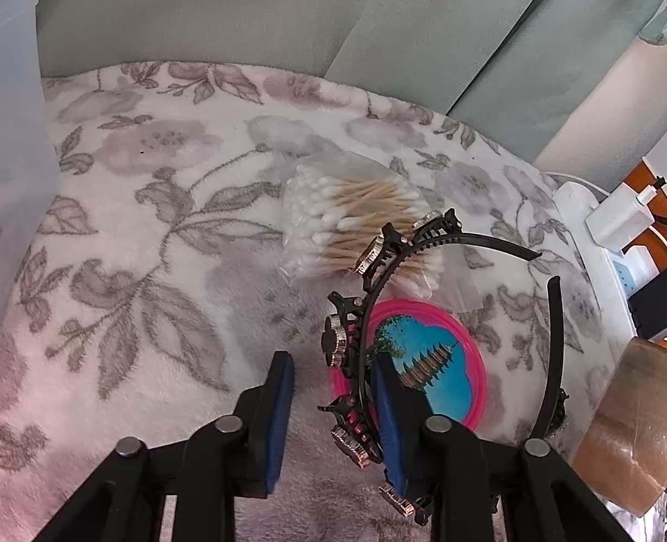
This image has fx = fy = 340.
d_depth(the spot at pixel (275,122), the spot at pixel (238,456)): 13.4 cm.
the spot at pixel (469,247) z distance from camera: 18.8 cm.
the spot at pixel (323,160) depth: 19.3 cm.
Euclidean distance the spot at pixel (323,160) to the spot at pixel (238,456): 16.7 cm.
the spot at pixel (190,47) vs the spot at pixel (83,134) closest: The spot at pixel (83,134).
